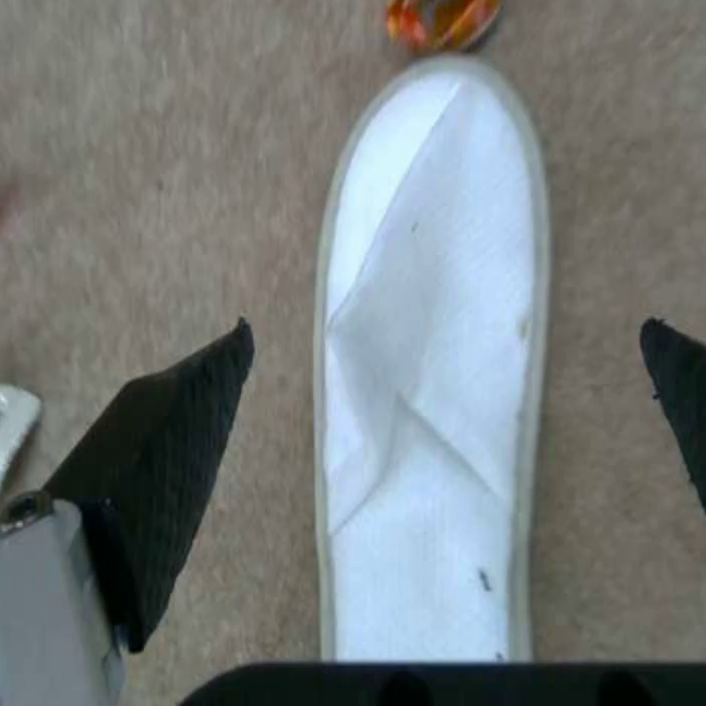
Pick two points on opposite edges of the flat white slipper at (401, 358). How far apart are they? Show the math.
Real size ~ 9.6 cm
Opposite edges: (313, 355), (544, 365)
Apparent size = sqrt((544 - 313)**2 + (365 - 355)**2) = 231 px
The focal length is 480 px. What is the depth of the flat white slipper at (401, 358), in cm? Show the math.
Depth = focal length * real size / apparent size = 480 * 9.6 / 231 = 19.9 cm
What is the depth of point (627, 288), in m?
0.210
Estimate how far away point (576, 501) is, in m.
0.195
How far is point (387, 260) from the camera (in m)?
0.197
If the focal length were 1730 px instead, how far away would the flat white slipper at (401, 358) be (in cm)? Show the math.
Depth = focal length * real size / apparent size = 1730 * 9.6 / 231 = 71.9 cm
